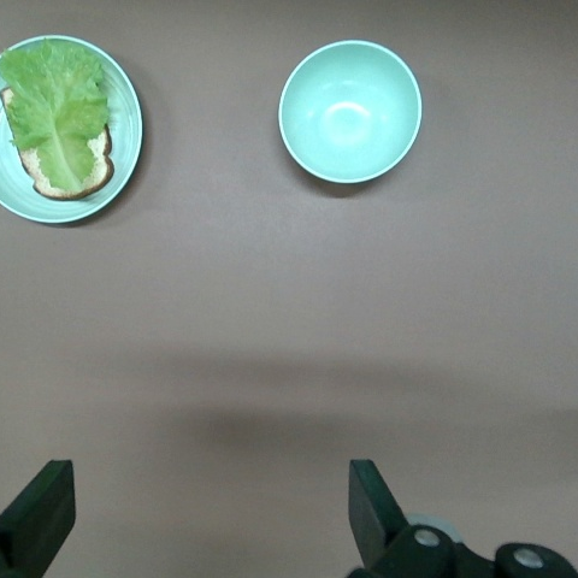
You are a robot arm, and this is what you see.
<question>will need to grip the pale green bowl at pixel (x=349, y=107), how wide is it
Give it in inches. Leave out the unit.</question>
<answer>5.3</answer>
